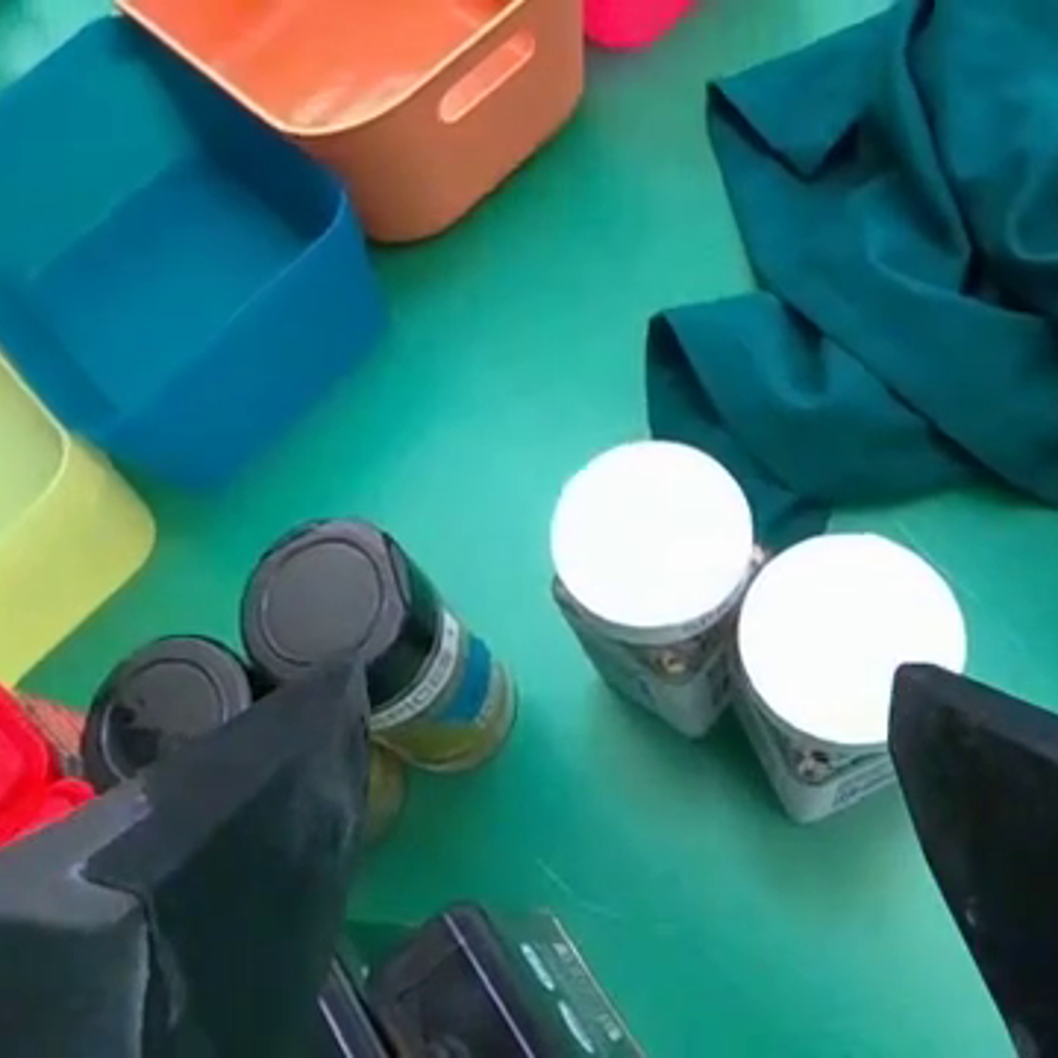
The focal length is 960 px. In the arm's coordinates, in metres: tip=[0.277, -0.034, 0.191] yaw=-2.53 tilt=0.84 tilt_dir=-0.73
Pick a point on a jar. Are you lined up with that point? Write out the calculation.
Jar: pixel (648, 530)
Spot straight below the gripper: (737, 884)
Error right in the image ~ -0.008 m
Error up in the image ~ 0.063 m
Image right, in the arm's axes = (cos(yaw), sin(yaw)) = (cos(-2.53), sin(-2.53)) = (-0.819, -0.574)
Image up, in the arm's axes = (-sin(yaw), cos(yaw)) = (0.574, -0.819)
Move = error right * image right + error up * image up = -0.008 * (-0.819, -0.574) + 0.063 * (0.574, -0.819) = (0.043, -0.047) m
Goal = tip + move = (0.277, -0.034) + (0.043, -0.047) = (0.320, -0.081) m
Length of the move = sqrt(0.043**2 + (-0.047)**2) = 0.064 m
Lined up (within 0.02 m)? 0.064 >= 0.02, so no
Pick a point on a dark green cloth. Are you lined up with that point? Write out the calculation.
Dark green cloth: pixel (1041, 204)
Spot straight below the gripper: (737, 884)
Error right in the image ~ 0.107 m
Error up in the image ~ 0.178 m
Image right, in the arm's axes = (cos(yaw), sin(yaw)) = (cos(-2.53), sin(-2.53)) = (-0.819, -0.574)
Image up, in the arm's axes = (-sin(yaw), cos(yaw)) = (0.574, -0.819)
Move = error right * image right + error up * image up = 0.107 * (-0.819, -0.574) + 0.178 * (0.574, -0.819) = (0.015, -0.207) m
Goal = tip + move = (0.277, -0.034) + (0.015, -0.207) = (0.292, -0.241) m
Length of the move = sqrt(0.015**2 + (-0.207)**2) = 0.208 m
Lined up (within 0.02 m)? 0.208 >= 0.02, so no
